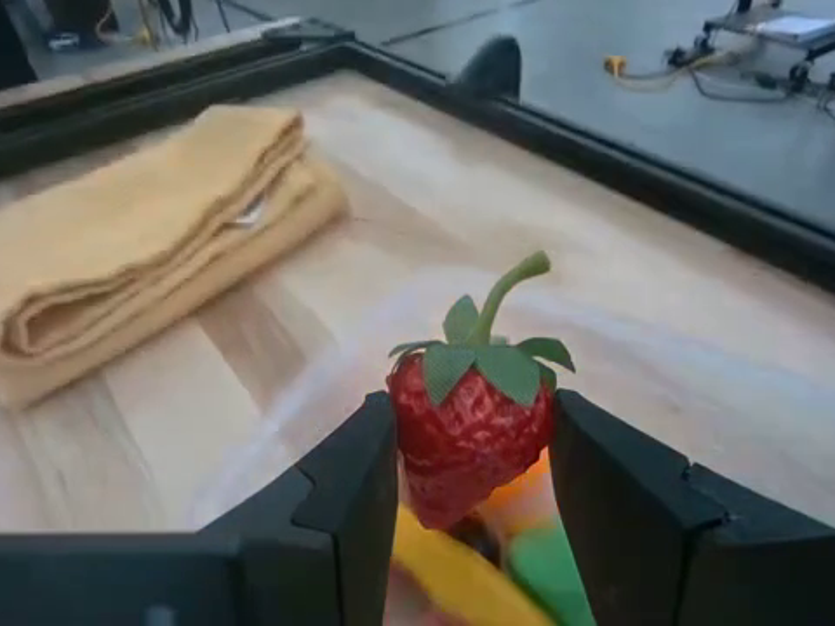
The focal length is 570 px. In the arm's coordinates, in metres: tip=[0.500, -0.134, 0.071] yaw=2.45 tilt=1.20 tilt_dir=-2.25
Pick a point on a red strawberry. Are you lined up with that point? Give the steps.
Red strawberry: pixel (468, 409)
Where the gripper would land, going straight down: (472, 412)
Gap right in the picture ≈ -0.002 m
Gap up in the picture ≈ -0.005 m
Picture right, in the arm's axes = (cos(yaw), sin(yaw)) = (cos(2.45), sin(2.45)) = (-0.770, 0.638)
Picture up, in the arm's axes = (-sin(yaw), cos(yaw)) = (-0.638, -0.770)
Move = gap right × picture right + gap up × picture up = -0.002 × (-0.770, 0.638) + (-0.005) × (-0.638, -0.770) = (0.005, 0.003) m
Goal = tip + move = (0.500, -0.134) + (0.005, 0.003) = (0.505, -0.131) m
Length of the move = √(0.005² + 0.003²) = 0.006 m
Lined up (within 0.02 m)? 0.006 < 0.02, so yes
